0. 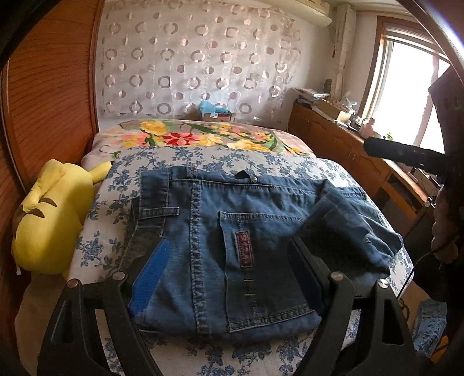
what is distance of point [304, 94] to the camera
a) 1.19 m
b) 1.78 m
b)
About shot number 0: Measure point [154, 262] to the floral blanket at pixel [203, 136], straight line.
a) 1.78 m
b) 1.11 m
b)
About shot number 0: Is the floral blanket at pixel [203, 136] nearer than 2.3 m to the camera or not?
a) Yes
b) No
a)
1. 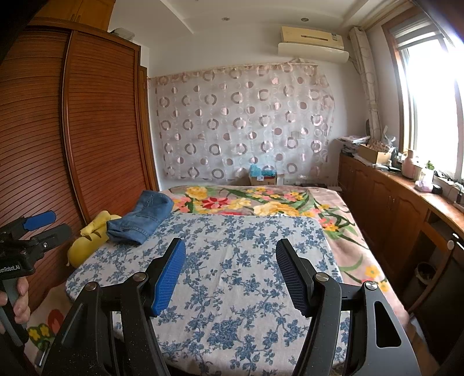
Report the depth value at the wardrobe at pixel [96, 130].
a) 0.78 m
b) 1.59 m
a)
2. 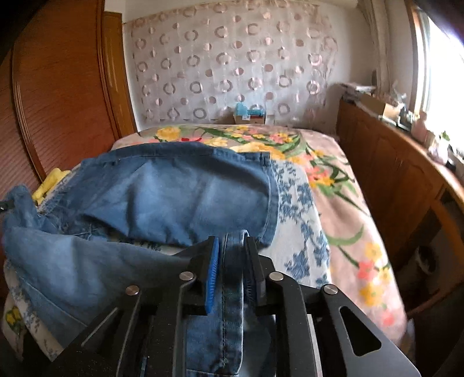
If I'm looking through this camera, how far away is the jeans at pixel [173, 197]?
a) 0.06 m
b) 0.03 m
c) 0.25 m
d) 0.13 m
c)
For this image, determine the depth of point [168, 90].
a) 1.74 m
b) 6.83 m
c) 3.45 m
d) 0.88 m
a)
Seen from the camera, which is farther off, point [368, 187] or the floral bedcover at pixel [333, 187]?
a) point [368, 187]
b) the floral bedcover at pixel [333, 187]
a)
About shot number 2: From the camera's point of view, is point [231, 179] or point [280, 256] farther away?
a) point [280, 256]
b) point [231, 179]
b)
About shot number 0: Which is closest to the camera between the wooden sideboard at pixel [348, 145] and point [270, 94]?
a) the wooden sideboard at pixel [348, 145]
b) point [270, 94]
a)
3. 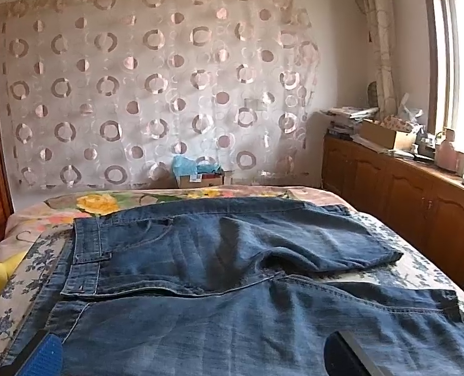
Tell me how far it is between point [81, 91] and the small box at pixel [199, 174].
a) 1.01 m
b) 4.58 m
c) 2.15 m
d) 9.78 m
a)
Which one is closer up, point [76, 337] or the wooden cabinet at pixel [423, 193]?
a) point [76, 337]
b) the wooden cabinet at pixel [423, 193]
a)
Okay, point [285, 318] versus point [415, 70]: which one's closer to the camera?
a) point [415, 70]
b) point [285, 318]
b)
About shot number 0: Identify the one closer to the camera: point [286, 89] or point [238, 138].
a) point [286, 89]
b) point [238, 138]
b)
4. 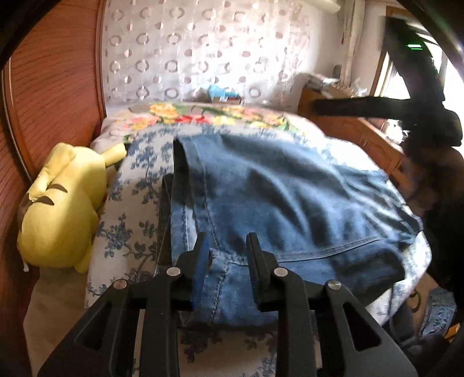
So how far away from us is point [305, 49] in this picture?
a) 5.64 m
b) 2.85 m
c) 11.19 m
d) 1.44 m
d)
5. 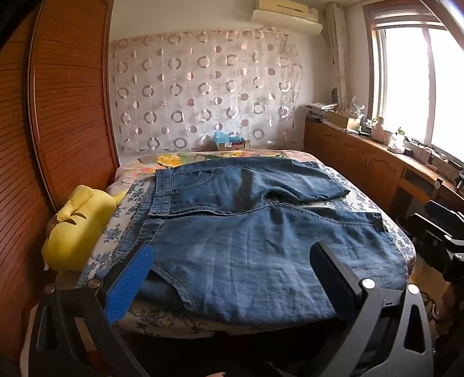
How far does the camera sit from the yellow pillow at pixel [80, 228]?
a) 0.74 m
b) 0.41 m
b)
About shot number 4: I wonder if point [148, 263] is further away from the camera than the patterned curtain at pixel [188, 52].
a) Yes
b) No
b)
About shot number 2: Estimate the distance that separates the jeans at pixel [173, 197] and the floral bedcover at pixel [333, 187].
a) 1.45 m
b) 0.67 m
b)
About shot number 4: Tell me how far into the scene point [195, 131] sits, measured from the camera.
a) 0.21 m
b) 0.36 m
b)
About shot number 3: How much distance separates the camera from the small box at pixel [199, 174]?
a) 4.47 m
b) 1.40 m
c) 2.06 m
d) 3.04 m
c)
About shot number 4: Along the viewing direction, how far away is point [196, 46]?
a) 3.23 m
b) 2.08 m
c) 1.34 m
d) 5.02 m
c)
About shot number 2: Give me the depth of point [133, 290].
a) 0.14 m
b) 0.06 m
b)
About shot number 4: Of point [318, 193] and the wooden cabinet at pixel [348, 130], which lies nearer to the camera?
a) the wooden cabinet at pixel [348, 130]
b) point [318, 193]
b)
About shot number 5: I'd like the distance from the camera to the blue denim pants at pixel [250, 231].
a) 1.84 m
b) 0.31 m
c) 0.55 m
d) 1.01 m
b)
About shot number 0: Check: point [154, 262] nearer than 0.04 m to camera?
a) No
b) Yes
a)
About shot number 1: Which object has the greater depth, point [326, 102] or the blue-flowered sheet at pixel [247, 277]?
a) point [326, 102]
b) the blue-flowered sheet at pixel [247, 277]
a)
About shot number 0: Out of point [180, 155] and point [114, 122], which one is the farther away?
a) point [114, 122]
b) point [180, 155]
a)
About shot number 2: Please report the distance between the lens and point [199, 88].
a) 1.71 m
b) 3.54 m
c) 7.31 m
a)
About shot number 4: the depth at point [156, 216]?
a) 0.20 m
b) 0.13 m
a)
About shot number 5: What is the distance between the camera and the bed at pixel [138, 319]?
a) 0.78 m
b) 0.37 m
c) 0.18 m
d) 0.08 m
c)
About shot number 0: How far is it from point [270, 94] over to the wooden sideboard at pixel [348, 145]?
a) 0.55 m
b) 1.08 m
b)
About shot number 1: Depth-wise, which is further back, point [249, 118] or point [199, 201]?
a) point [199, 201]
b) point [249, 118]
b)
